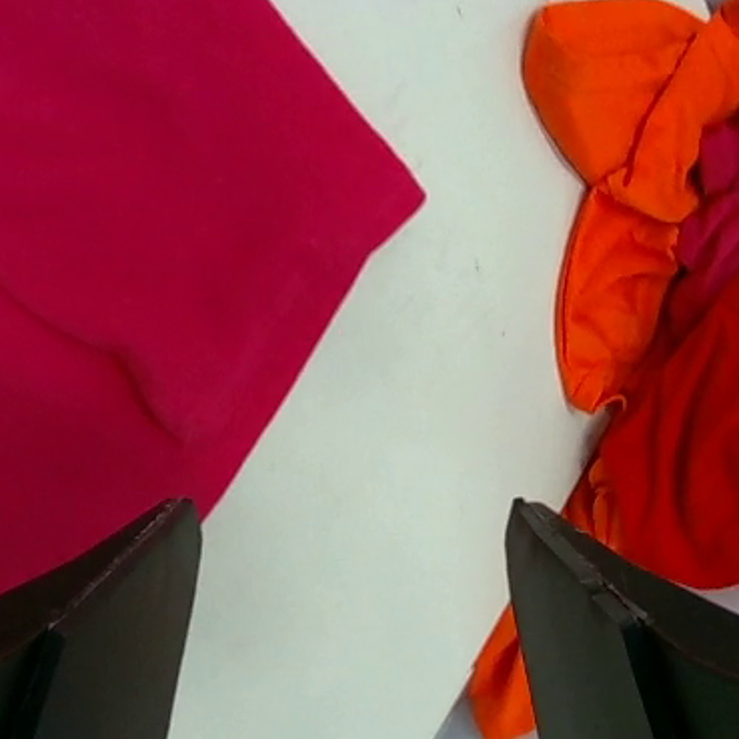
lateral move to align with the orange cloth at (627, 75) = 15.4 centimeters right.
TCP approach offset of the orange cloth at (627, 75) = 34.5 centimeters.
